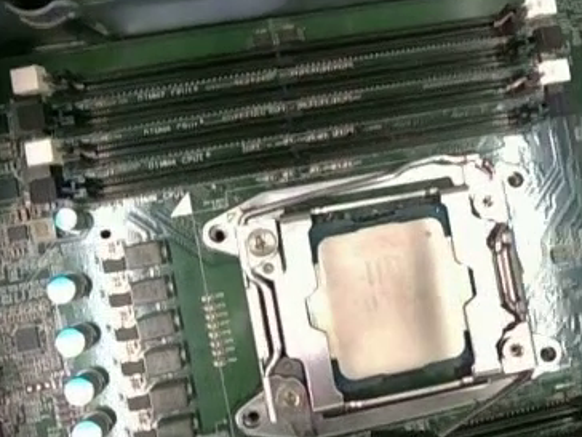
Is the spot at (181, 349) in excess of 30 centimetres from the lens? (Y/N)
N
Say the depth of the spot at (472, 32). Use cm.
19.4 centimetres
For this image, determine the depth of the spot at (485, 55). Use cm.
19.3 centimetres
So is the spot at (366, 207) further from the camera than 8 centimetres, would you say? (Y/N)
Y
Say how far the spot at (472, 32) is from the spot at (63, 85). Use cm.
12.2 centimetres
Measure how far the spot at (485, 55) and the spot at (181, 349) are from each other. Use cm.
12.9 centimetres
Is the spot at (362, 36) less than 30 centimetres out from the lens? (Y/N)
Y
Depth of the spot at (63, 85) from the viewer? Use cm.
18.3 centimetres
